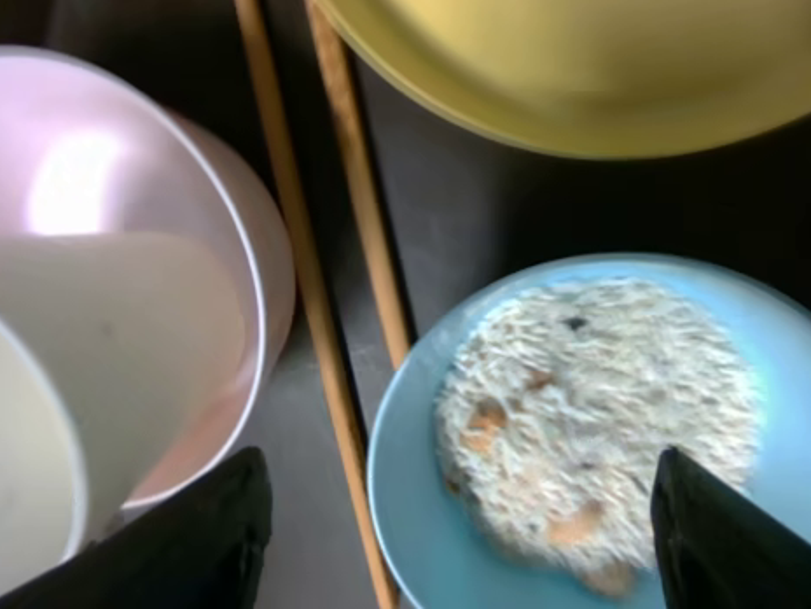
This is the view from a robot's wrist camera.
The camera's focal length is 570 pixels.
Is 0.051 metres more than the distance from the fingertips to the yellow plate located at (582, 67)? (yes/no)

no

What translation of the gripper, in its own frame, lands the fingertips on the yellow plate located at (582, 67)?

0.034 metres right, 0.063 metres up and 0.093 metres forward

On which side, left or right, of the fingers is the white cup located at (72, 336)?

left

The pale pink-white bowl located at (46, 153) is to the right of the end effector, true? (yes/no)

no

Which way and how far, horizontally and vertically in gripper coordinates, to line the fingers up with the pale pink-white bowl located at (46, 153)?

0.124 metres left and 0.039 metres up

